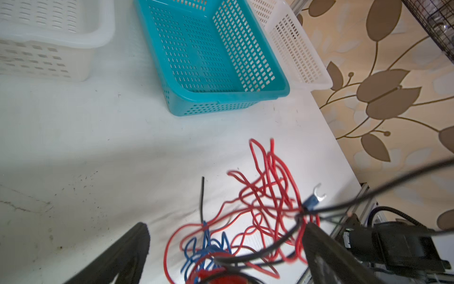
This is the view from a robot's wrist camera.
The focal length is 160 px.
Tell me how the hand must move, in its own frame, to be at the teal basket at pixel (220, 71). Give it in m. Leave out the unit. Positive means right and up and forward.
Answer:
(-0.016, 0.056, 0.362)
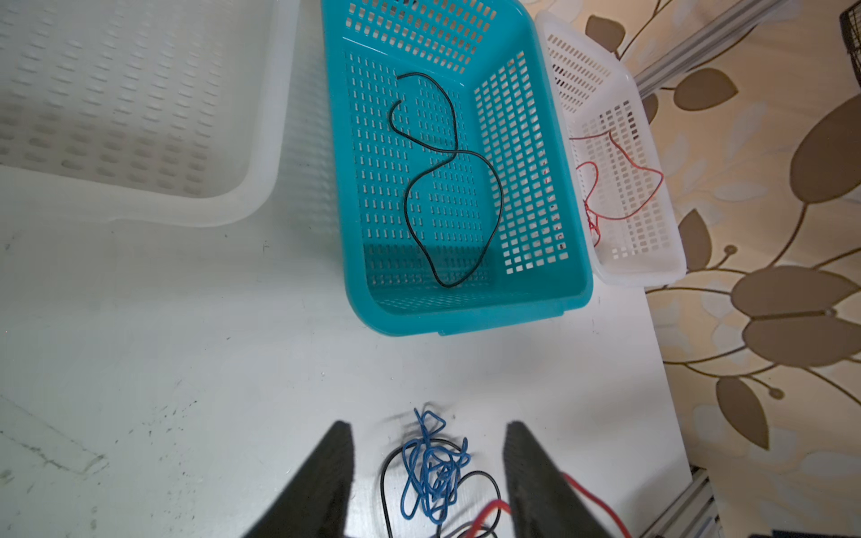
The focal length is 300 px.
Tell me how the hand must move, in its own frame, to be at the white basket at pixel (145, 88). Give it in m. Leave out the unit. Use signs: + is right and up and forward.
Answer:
(-0.220, 0.100, 0.203)
